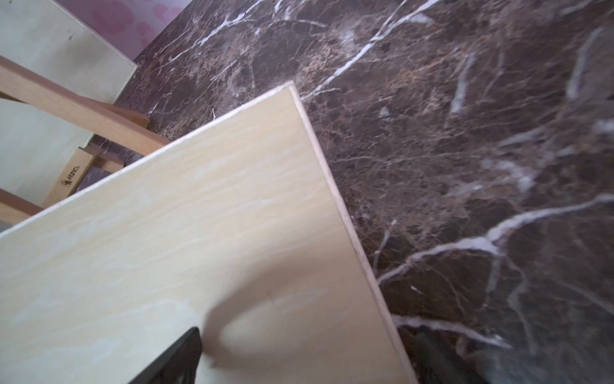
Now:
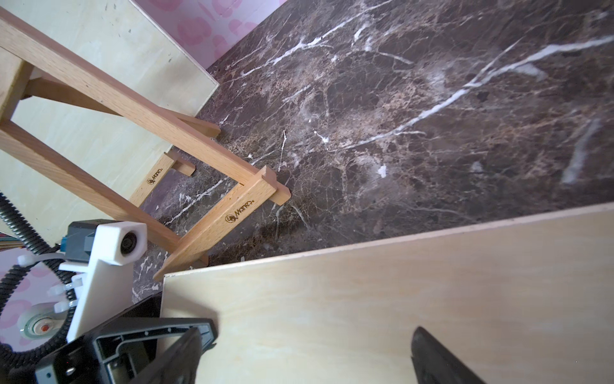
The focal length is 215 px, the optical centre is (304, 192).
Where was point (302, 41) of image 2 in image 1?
[227, 19]
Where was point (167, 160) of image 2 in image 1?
[83, 156]
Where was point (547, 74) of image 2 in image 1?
[433, 20]
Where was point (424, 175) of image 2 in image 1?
[341, 128]
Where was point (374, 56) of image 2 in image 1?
[293, 24]
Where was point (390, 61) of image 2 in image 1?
[307, 27]
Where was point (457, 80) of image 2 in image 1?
[364, 36]
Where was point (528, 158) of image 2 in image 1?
[424, 96]
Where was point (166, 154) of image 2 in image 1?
[82, 149]
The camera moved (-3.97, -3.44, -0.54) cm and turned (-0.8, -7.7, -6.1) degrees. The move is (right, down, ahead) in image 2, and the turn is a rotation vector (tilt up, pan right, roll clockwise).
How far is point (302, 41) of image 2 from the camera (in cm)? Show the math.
In image 1: (227, 19)
Lens distortion: small, but non-square pixels can throw off triangulation
Depth ≈ 31.9 cm
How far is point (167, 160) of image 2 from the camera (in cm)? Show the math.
In image 1: (83, 156)
Lens distortion: small
Without the rotation = (83, 156) rotated by (0.8, 7.7, 6.1) degrees = (139, 138)
Shift in x = 139 - 167 = -28 px
Pixels from centre = 139 - 304 = -165 px
Depth = (focal length × move right - pixels from centre × move ahead) / shift = (215 × (-3.97) - (-165) × (-0.54)) / (-28) = (-853.55 - 89.1) / (-28) = -942.65 / (-28) = 33.7 cm
